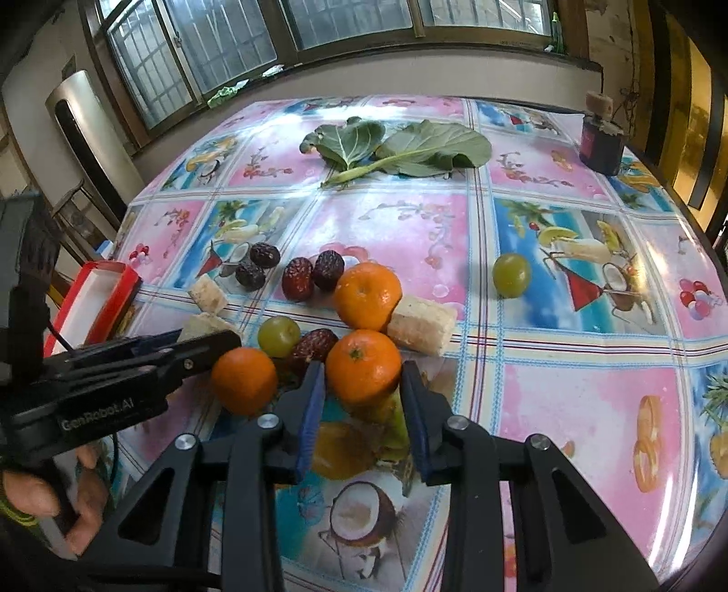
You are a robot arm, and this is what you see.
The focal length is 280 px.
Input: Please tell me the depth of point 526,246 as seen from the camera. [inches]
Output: 7 inches.
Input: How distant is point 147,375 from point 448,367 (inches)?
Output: 5 inches.
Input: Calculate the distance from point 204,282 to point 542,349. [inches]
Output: 8 inches.
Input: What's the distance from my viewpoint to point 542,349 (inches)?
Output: 5 inches.
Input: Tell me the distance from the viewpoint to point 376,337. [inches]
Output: 5 inches.
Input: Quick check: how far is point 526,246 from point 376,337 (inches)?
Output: 5 inches.
